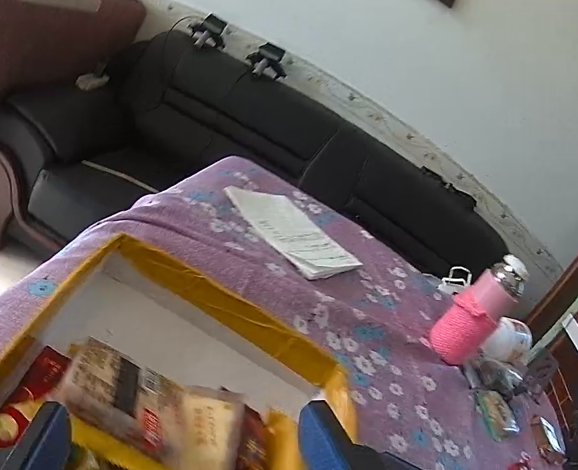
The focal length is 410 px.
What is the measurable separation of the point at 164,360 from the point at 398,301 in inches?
18.39

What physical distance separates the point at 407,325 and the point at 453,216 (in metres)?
1.18

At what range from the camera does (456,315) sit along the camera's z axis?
0.58m

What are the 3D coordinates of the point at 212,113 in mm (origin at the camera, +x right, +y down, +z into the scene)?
(-270, -467, 1500)

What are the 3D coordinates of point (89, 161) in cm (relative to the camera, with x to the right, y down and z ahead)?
(-62.4, -25.7, 120.2)

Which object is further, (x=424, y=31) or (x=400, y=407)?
(x=424, y=31)

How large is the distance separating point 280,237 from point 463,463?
383 millimetres

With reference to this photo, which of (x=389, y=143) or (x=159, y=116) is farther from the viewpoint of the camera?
(x=389, y=143)

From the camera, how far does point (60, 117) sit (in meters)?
1.12

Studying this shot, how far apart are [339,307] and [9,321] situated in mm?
343

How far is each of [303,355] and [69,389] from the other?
213 mm

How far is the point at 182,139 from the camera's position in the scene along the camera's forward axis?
146.2cm

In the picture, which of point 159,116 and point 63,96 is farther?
point 159,116

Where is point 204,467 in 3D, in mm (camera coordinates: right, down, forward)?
(-40, 122, 190)

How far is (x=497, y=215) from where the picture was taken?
1804mm

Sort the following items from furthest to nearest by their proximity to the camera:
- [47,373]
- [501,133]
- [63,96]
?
[501,133] > [63,96] > [47,373]

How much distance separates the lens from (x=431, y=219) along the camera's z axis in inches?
64.10

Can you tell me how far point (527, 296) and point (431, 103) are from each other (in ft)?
3.56

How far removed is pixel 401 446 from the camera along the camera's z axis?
36.6 centimetres

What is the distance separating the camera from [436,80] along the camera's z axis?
164.3 cm

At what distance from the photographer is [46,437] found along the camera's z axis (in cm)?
8.0

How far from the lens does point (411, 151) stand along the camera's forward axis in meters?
1.76

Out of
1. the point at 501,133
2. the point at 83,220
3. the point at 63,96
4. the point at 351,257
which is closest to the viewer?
the point at 351,257
